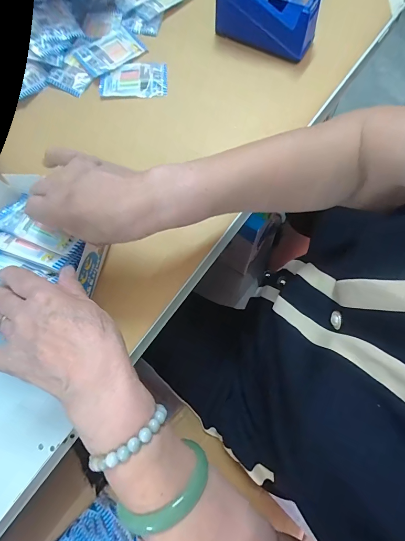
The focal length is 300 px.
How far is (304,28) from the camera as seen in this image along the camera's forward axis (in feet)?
1.40

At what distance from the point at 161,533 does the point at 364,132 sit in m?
0.36

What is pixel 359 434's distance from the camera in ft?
0.63

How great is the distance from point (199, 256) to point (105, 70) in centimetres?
33.7

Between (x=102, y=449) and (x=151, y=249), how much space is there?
22.7 cm

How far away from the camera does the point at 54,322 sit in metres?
0.23

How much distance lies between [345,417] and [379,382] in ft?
0.11

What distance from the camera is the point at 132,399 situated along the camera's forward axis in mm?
217

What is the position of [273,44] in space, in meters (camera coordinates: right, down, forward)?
(0.109, -0.349, 0.462)

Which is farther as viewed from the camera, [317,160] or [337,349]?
[317,160]

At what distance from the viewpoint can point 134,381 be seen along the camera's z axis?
0.736 feet

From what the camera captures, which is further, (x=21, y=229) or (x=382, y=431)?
(x=21, y=229)

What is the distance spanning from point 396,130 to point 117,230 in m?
0.26

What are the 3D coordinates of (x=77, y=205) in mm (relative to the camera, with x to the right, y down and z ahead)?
(-104, -55, 251)

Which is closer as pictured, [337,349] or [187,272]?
[337,349]

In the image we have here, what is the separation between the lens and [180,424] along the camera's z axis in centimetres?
48.2

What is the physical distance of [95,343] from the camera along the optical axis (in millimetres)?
226

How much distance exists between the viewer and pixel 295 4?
0.41 metres

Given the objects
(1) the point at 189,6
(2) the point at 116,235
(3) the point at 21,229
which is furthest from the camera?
(1) the point at 189,6

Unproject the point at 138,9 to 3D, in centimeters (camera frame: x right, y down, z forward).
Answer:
(-10.6, -43.5, 49.9)

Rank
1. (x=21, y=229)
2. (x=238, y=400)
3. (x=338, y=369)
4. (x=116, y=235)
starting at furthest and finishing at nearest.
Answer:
(x=238, y=400)
(x=21, y=229)
(x=116, y=235)
(x=338, y=369)

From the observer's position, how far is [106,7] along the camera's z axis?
51.8cm

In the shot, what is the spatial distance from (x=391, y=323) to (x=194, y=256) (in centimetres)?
23.2
